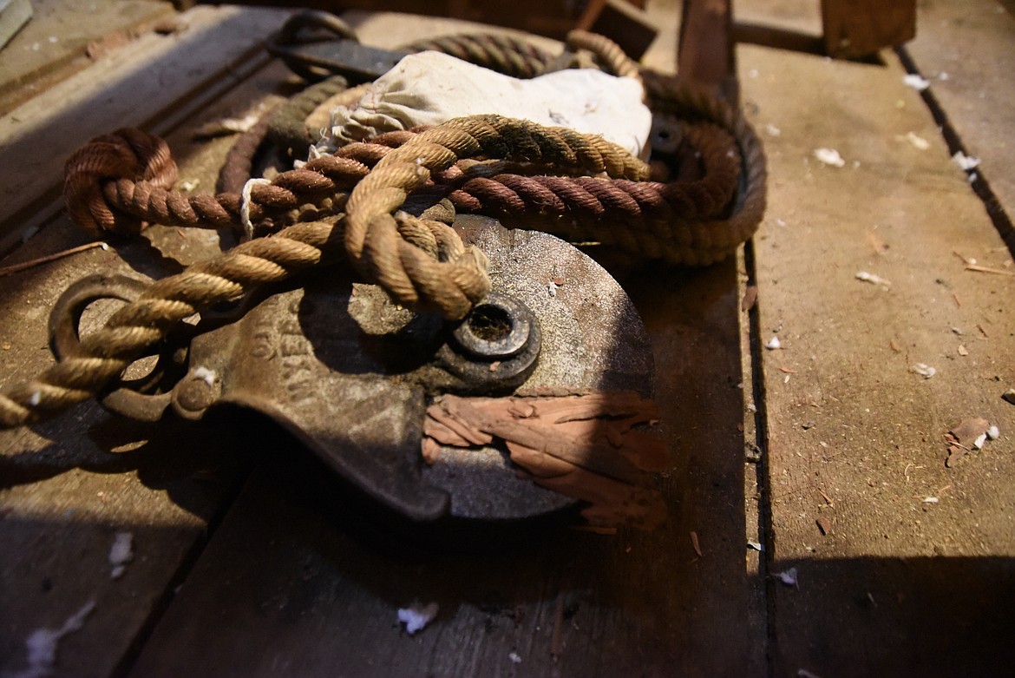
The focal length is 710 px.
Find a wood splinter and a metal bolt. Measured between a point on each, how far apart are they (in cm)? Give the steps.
Wood splinter: pixel (565, 447), depth ≈ 32.6 cm
Metal bolt: pixel (494, 329), depth ≈ 35.1 cm
Gap in the image plane ≈ 6.3 cm
Depth gap = 35.1 − 32.6 = 2.5 cm
Straight-line distance = √(gap in the image plane² + depth gap²) = √(6.3² + 2.5²) = 6.8 cm
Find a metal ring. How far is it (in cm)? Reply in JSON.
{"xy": [72, 340], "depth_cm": 33.3}
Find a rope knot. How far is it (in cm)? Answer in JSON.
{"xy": [113, 167], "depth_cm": 41.9}
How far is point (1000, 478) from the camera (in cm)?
38.1
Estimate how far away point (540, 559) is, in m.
0.35
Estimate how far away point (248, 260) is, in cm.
33.6
